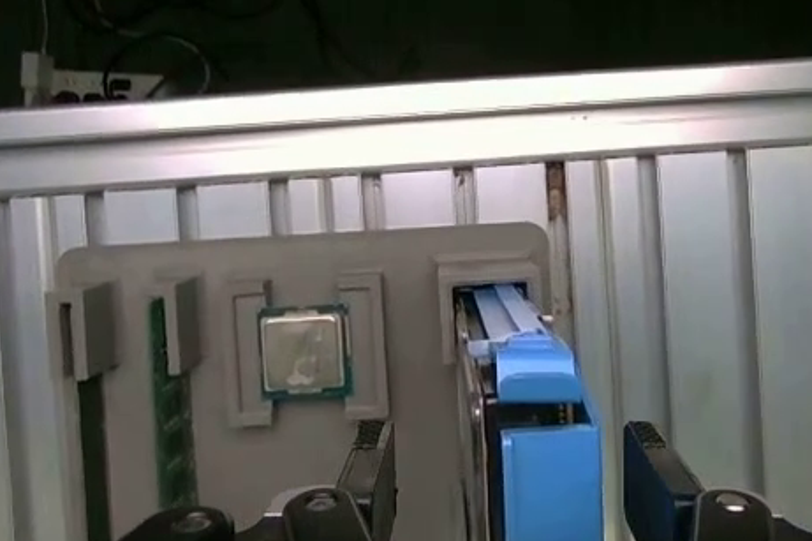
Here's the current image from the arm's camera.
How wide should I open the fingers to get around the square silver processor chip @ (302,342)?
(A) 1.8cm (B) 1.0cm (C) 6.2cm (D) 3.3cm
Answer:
D
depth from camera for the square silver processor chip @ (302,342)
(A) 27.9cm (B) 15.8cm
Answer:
A
